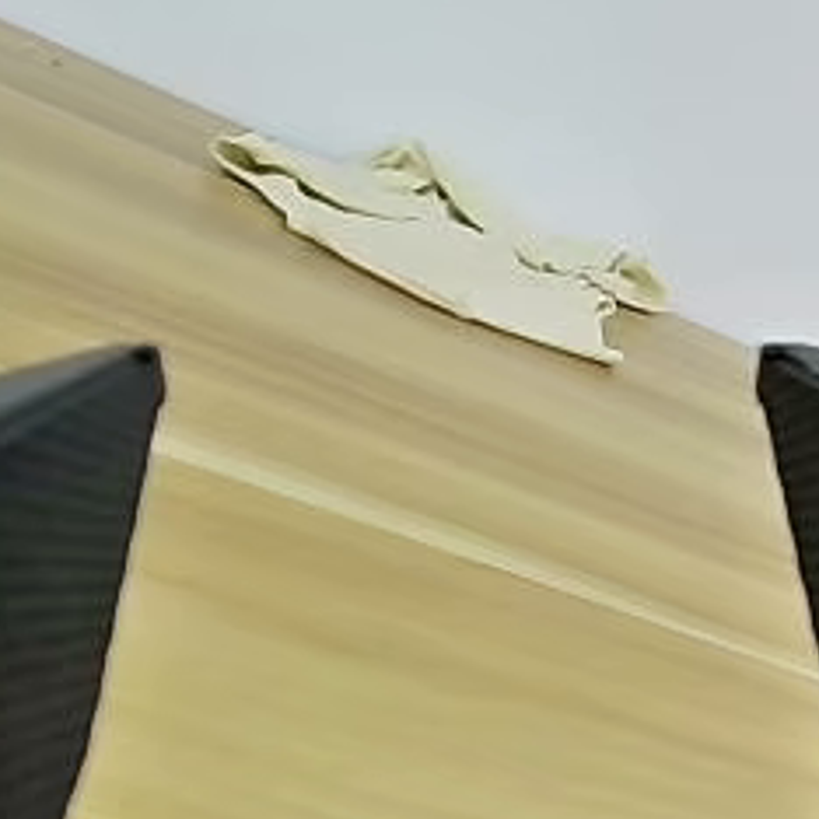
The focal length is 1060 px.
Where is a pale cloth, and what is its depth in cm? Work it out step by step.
Pixel: (400, 215)
Edge pixels: (246, 133), (608, 317)
Size in the image = √((608 − 246)² + (317 − 133)²) = 406 px
True size ≈ 22.1 cm
Distance from the camera = focal length × true size ÷ size in the image = 1060 × 22.1 ÷ 406 = 57.7 cm
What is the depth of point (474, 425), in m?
0.398
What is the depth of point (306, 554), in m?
0.271
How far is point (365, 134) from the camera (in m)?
0.619
